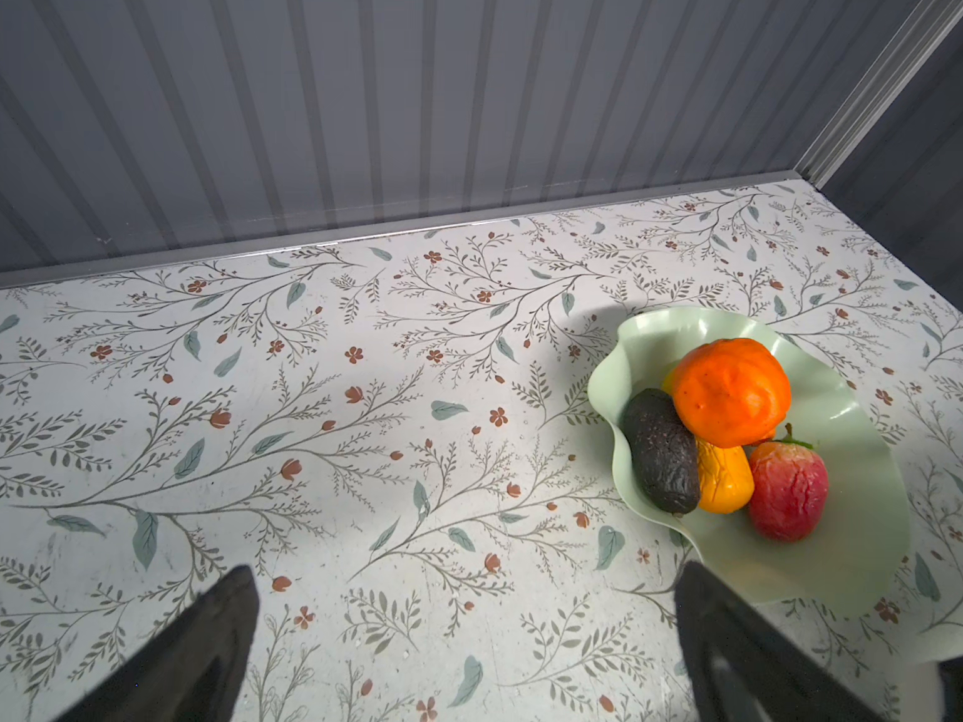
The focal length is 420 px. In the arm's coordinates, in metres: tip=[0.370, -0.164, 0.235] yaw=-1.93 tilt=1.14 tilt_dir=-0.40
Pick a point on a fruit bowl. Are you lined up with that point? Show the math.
Fruit bowl: at (838, 567)
Going straight down, the gripper lands at: (432, 665)
Offset right in the image ~ 0.269 m
Offset up in the image ~ 0.046 m
Image right, in the arm's axes = (cos(yaw), sin(yaw)) = (cos(-1.93), sin(-1.93)) = (-0.352, -0.936)
Image up, in the arm's axes = (-sin(yaw), cos(yaw)) = (0.936, -0.352)
Move = offset right * image right + offset up * image up = 0.269 * (-0.352, -0.936) + 0.046 * (0.936, -0.352) = (-0.052, -0.268) m
Goal = tip + move = (0.370, -0.164) + (-0.052, -0.268) = (0.318, -0.432) m
Length of the move = sqrt((-0.052)**2 + (-0.268)**2) = 0.273 m
Lined up (within 0.02 m)? 0.273 >= 0.02, so no
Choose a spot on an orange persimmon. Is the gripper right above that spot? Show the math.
Orange persimmon: at (729, 386)
Going straight down, the gripper lands at: (432, 665)
Offset right in the image ~ 0.193 m
Offset up in the image ~ 0.138 m
Image right, in the arm's axes = (cos(yaw), sin(yaw)) = (cos(-1.93), sin(-1.93)) = (-0.352, -0.936)
Image up, in the arm's axes = (-sin(yaw), cos(yaw)) = (0.936, -0.352)
Move = offset right * image right + offset up * image up = 0.193 * (-0.352, -0.936) + 0.138 * (0.936, -0.352) = (0.061, -0.229) m
Goal = tip + move = (0.370, -0.164) + (0.061, -0.229) = (0.431, -0.393) m
Length of the move = sqrt(0.061**2 + (-0.229)**2) = 0.237 m
Lined up (within 0.02 m)? 0.237 >= 0.02, so no
